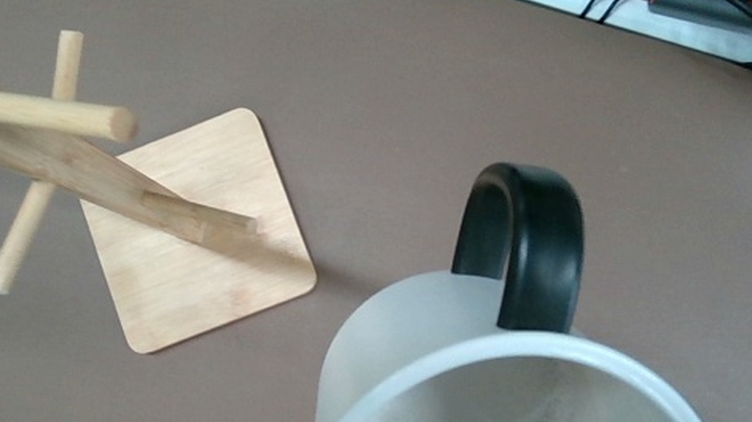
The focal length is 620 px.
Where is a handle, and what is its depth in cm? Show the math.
Position in the image: (521, 242)
Opposite edges: (508, 329), (531, 168)
Apparent span = sqrt((531 - 508)^2 + (329 - 168)^2) = 163 px
Physical span ≈ 3.6 cm
Depth = focal length * physical span / apparent span = 620 * 3.6 / 163 = 13.7 cm
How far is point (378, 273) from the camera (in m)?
0.492
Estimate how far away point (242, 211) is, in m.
0.494
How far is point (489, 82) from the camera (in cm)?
49.7
